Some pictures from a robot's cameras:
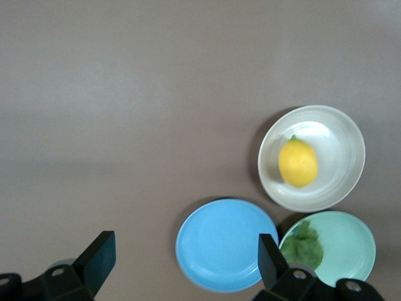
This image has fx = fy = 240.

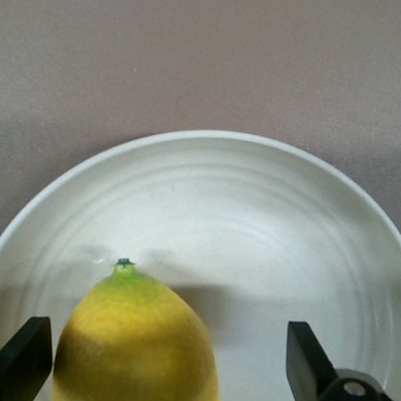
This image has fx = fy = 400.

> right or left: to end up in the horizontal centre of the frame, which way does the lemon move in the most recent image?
right
